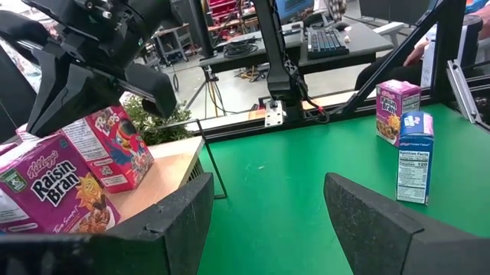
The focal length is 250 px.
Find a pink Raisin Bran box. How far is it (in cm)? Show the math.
Position in the image: (396, 94)
Edges: (397, 147), (399, 81)
Apparent span = √((399 − 397)² + (147 − 81)²) = 66 px
Real span ≈ 13.0 cm
Distance = focal length × real span / apparent span = 250 × 13.0 / 66 = 49.2 cm
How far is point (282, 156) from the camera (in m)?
0.580
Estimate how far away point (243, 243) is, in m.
0.402
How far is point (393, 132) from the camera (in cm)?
49.8
